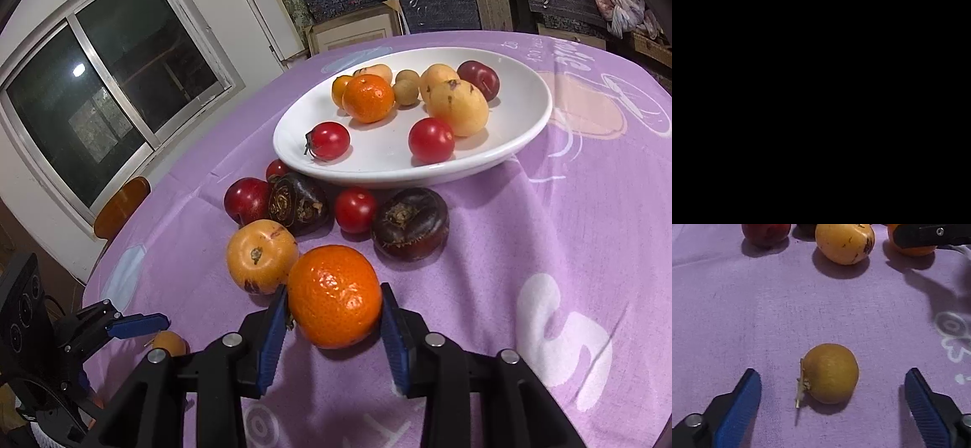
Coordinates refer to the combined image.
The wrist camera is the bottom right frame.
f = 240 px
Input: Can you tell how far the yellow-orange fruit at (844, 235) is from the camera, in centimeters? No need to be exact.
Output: I'd estimate 16cm.
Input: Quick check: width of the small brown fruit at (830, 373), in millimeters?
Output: It's about 25mm across.
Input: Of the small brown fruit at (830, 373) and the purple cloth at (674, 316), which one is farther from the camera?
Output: I'd go with the purple cloth.
